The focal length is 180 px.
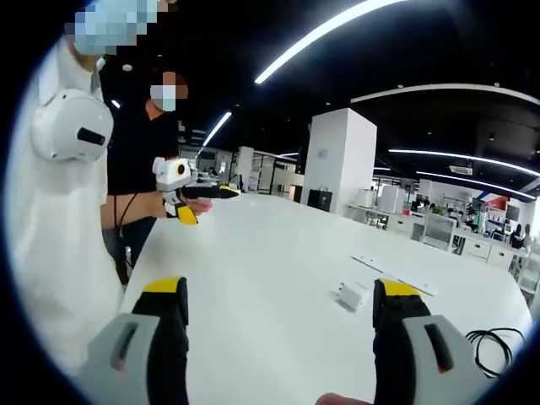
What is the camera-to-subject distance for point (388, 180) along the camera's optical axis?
207.73 inches

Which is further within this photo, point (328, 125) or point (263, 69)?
point (328, 125)

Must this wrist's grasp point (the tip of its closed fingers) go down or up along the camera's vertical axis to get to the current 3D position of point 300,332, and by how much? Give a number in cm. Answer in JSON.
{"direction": "down", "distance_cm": 12.3}

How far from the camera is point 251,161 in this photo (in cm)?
596.2

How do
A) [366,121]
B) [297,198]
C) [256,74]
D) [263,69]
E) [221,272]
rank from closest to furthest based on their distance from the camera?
[221,272], [263,69], [256,74], [366,121], [297,198]

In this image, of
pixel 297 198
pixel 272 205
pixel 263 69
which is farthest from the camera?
pixel 297 198

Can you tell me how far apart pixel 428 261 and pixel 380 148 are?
530.7 cm

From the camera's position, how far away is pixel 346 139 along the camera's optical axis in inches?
114.62

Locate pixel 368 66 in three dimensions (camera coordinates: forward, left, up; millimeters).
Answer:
(1685, -1220, 1944)

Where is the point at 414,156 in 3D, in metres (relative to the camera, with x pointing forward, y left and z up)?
(4.381, -4.301, 1.569)

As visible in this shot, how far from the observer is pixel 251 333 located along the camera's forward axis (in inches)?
7.44

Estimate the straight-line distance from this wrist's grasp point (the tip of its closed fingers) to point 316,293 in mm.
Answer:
224

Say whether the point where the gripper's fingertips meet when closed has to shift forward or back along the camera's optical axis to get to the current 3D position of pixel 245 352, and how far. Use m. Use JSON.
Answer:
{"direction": "forward", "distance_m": 0.026}

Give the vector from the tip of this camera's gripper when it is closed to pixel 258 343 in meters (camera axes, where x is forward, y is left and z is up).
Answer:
(0.044, 0.039, -0.118)

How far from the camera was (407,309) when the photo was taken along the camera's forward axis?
63 millimetres

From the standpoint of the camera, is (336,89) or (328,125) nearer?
(336,89)

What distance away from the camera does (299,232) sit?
733 millimetres

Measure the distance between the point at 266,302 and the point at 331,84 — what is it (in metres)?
3.234

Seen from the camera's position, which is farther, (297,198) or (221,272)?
(297,198)

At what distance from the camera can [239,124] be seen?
16.216 ft

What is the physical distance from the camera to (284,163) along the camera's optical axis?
5.735 m

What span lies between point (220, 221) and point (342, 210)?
2.747 meters

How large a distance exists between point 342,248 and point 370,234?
0.365 m

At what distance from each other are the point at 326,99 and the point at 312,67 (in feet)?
3.163

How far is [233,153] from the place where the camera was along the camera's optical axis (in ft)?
19.726

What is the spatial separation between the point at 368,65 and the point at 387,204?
2.044 meters

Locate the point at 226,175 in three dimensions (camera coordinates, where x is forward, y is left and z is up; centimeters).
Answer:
(608.1, 193.6, 107.6)
